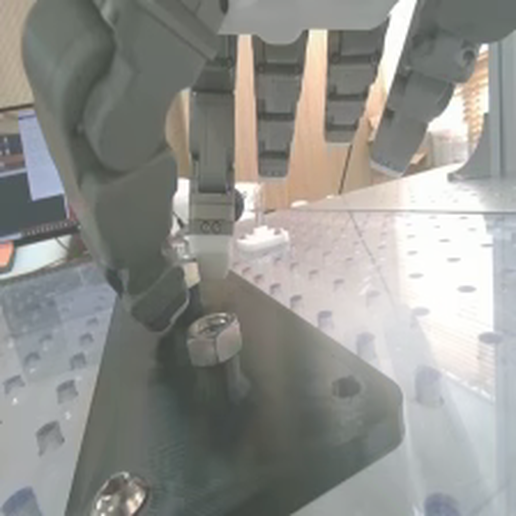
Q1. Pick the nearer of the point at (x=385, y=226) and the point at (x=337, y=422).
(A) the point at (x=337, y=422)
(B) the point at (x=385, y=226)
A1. (A) the point at (x=337, y=422)

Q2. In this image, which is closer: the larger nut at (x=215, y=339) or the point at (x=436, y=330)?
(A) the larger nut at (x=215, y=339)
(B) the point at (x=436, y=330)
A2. (A) the larger nut at (x=215, y=339)

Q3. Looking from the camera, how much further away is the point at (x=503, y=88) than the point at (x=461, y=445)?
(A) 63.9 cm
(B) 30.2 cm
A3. (B) 30.2 cm

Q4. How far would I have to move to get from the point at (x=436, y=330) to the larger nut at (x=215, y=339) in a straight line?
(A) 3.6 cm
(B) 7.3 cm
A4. (B) 7.3 cm

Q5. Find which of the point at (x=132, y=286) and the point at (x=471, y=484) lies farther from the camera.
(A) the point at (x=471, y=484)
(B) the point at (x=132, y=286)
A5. (B) the point at (x=132, y=286)

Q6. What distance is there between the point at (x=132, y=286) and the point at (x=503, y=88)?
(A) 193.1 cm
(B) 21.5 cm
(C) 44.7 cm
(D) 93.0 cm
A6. (C) 44.7 cm

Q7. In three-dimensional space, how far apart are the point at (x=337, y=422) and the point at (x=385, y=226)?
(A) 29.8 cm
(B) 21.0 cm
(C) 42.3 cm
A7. (B) 21.0 cm

